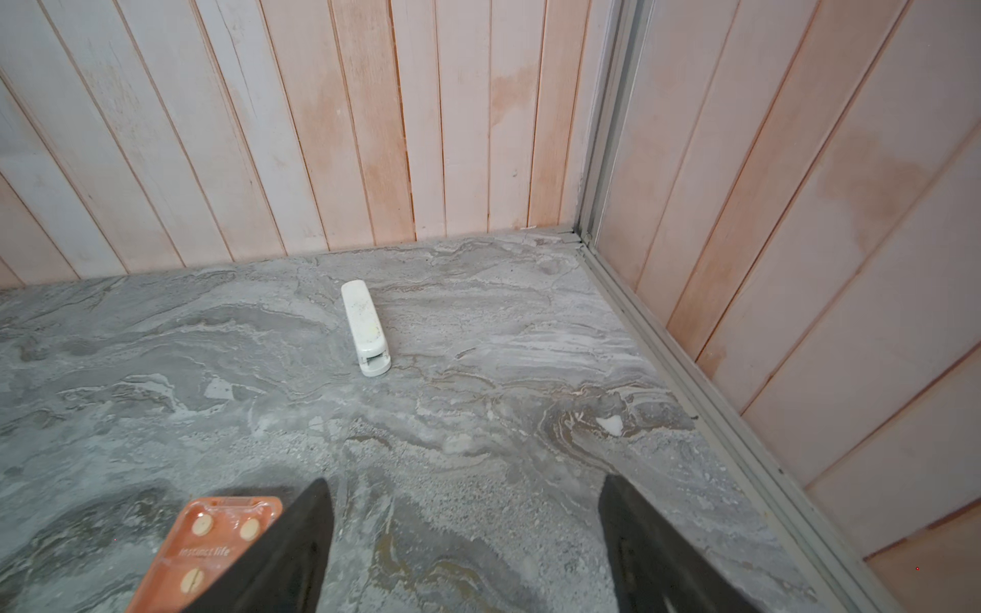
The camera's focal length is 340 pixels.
<question>Tell me whether the jaws would still fall short of the orange pillbox at x=207, y=546 once pushed 40 mm along their axis. (yes/no)</question>
<answer>yes</answer>
<question>What is the two-direction offset between the gripper axis and the orange pillbox at x=207, y=546? [mm] No need to be exact.</question>
<answer>172 to the left, then 143 down</answer>
<question>Work out how far left or right the white bar at x=365, y=328 is from the claw. [mm] No need to be exact.</question>
<answer>107 to the left</answer>
<question>How much further along its pointing direction must the tool tip go to reach the level of the white bar at x=365, y=328? [mm] No need to be exact.</question>
<answer>230</answer>
